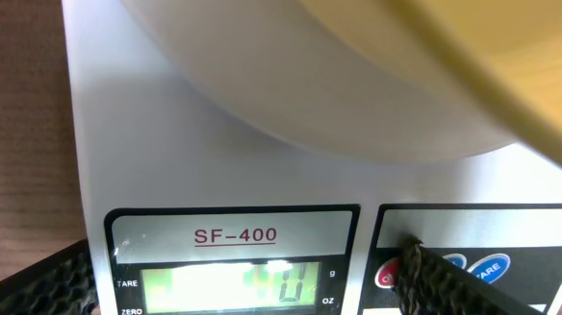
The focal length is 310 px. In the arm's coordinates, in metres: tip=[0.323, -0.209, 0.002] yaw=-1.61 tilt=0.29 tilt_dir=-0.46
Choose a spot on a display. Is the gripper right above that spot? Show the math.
Display: pixel (274, 285)
Spot straight below the gripper: (253, 263)
Offset right in the picture ≈ 0.006 m
Offset up in the picture ≈ -0.006 m
Picture right, in the arm's axes = (cos(yaw), sin(yaw)) = (cos(-1.61), sin(-1.61)) = (-0.039, -0.999)
Picture up, in the arm's axes = (-sin(yaw), cos(yaw)) = (0.999, -0.039)
Move = offset right · picture right + offset up · picture up = 0.006 · (-0.039, -0.999) + (-0.006) · (0.999, -0.039) = (-0.006, -0.006) m
Goal = tip + move = (0.323, -0.209) + (-0.006, -0.006) = (0.317, -0.215) m
Distance to move = √((-0.006)² + (-0.006)²) = 0.008 m
Lined up (within 0.02 m)? 0.008 < 0.02, so yes
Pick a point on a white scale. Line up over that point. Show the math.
White scale: pixel (217, 254)
Spot straight below the gripper: (253, 263)
Offset right in the picture ≈ -0.010 m
Offset up in the picture ≈ 0.007 m
Picture right, in the arm's axes = (cos(yaw), sin(yaw)) = (cos(-1.61), sin(-1.61)) = (-0.039, -0.999)
Picture up, in the arm's axes = (-sin(yaw), cos(yaw)) = (0.999, -0.039)
Move = offset right · picture right + offset up · picture up = -0.010 · (-0.039, -0.999) + 0.007 · (0.999, -0.039) = (0.007, 0.010) m
Goal = tip + move = (0.323, -0.209) + (0.007, 0.010) = (0.330, -0.199) m
Distance to move = √(0.007² + 0.010²) = 0.012 m
Lined up before moving (within 0.02 m)? 0.012 < 0.02, so yes
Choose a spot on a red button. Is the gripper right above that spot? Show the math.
Red button: pixel (385, 274)
Spot straight below the gripper: (253, 263)
Offset right in the picture ≈ 0.040 m
Offset up in the picture ≈ -0.003 m
Picture right, in the arm's axes = (cos(yaw), sin(yaw)) = (cos(-1.61), sin(-1.61)) = (-0.039, -0.999)
Picture up, in the arm's axes = (-sin(yaw), cos(yaw)) = (0.999, -0.039)
Move = offset right · picture right + offset up · picture up = 0.040 · (-0.039, -0.999) + (-0.003) · (0.999, -0.039) = (-0.005, -0.040) m
Goal = tip + move = (0.323, -0.209) + (-0.005, -0.040) = (0.318, -0.249) m
Distance to move = √((-0.005)² + (-0.040)²) = 0.040 m
Lined up (within 0.02 m)? 0.040 ≥ 0.02, so no
